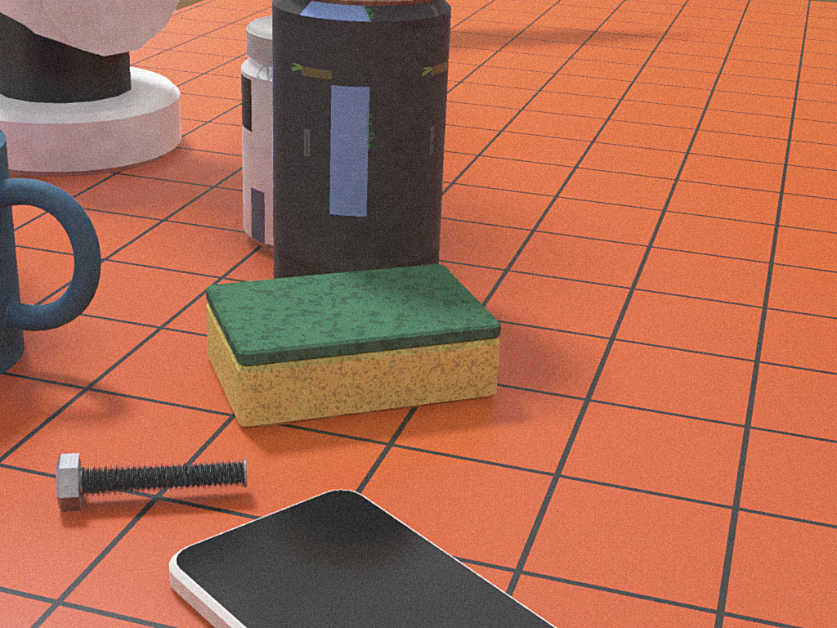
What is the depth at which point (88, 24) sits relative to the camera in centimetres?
69.2

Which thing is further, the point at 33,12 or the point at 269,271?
the point at 33,12

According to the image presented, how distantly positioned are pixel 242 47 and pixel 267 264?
47.2cm

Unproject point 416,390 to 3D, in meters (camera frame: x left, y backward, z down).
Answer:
(0.001, -0.475, 0.028)

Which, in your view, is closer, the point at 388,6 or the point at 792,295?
the point at 388,6

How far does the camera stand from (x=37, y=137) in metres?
0.70

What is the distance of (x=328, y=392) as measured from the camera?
463 millimetres

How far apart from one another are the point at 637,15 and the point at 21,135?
702mm

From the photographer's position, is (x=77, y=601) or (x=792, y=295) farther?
(x=792, y=295)

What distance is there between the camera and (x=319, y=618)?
1.144ft

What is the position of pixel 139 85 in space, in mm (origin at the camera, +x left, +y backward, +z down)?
(165, -766, -135)

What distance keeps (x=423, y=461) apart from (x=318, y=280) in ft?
0.33

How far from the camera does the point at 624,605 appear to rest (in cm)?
37.3

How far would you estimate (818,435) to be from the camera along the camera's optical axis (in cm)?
47.3

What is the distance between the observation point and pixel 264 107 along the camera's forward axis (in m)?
0.59

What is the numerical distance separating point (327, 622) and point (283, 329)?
0.14 meters

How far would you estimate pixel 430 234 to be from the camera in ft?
1.81
